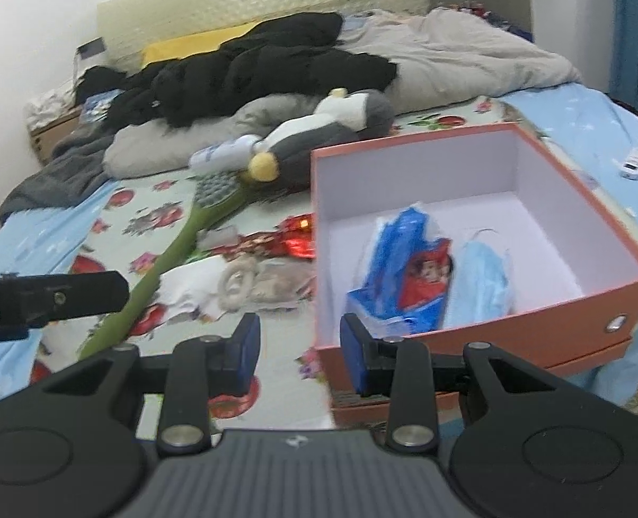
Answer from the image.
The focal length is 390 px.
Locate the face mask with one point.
(478,282)
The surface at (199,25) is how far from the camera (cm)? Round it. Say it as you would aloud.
one hundred seventy-three centimetres
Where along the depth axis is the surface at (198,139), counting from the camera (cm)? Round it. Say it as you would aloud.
eighty-five centimetres
